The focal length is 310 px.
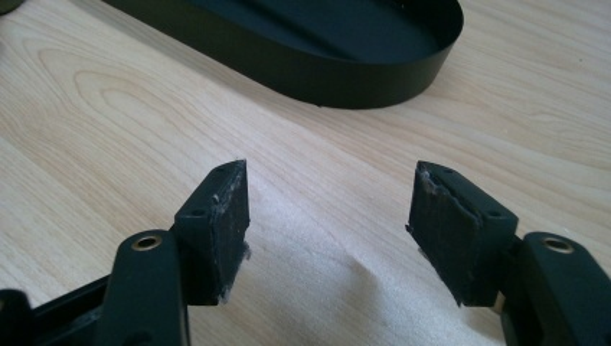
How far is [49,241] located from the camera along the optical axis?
4.42 inches

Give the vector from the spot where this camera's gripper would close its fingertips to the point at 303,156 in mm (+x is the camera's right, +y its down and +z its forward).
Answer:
(-10, -14, 38)

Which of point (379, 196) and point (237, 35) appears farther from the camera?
point (237, 35)

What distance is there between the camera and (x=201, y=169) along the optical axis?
0.139 meters

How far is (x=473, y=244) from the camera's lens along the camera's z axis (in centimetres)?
7.0

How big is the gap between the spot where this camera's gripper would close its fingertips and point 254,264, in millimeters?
39

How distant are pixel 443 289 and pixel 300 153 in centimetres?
8.3

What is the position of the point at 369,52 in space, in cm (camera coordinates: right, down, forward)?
(4.2, -7.9, 20.5)

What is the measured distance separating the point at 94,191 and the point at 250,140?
6.8 cm

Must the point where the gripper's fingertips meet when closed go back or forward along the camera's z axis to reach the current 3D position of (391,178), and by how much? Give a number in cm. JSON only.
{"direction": "forward", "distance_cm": 3.7}

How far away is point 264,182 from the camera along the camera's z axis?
0.139m

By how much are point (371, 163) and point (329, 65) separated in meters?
0.051

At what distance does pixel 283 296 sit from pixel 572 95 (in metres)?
0.236

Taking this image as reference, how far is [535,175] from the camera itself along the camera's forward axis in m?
0.162

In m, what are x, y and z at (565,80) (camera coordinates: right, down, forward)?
(0.187, -0.067, 0.223)

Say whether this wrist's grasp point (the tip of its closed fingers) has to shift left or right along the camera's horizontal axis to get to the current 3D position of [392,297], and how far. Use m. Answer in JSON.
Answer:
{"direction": "right", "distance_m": 0.024}

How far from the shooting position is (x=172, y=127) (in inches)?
5.94

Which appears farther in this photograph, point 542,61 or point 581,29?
point 581,29

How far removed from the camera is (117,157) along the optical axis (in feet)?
0.449

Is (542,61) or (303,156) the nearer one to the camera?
(303,156)

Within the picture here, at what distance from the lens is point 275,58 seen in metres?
0.159

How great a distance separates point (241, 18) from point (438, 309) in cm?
20.4

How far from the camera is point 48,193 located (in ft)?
0.404

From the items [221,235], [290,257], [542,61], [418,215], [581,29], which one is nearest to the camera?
[221,235]

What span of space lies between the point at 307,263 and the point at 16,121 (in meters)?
0.146

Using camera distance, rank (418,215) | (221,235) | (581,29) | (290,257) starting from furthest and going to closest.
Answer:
(581,29), (290,257), (418,215), (221,235)

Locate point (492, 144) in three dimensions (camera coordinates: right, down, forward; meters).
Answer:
(0.103, -0.015, 0.172)
